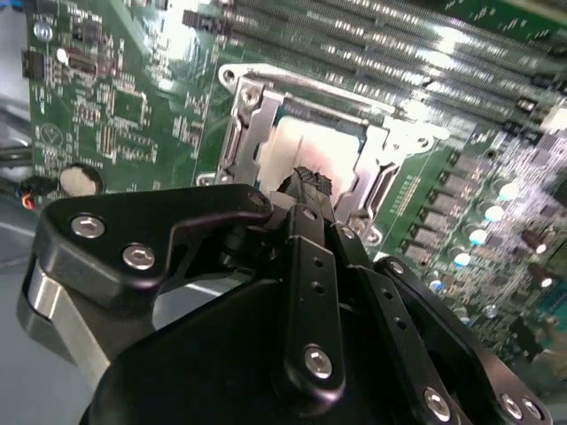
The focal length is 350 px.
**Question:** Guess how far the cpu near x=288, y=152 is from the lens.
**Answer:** Approx. 16.5 centimetres.

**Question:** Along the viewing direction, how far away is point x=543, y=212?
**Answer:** Approx. 17.1 centimetres.

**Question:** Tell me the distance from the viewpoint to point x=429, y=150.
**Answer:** Approx. 16.4 centimetres.

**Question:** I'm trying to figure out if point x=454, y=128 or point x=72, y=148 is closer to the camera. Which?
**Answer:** Point x=454, y=128.

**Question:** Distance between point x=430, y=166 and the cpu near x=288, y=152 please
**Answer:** Approx. 6.8 centimetres.

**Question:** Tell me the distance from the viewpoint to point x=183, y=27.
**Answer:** Approx. 15.2 centimetres.

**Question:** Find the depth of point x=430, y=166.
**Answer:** Approx. 16.8 centimetres.

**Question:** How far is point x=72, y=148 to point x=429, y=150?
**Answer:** Approx. 18.2 centimetres.

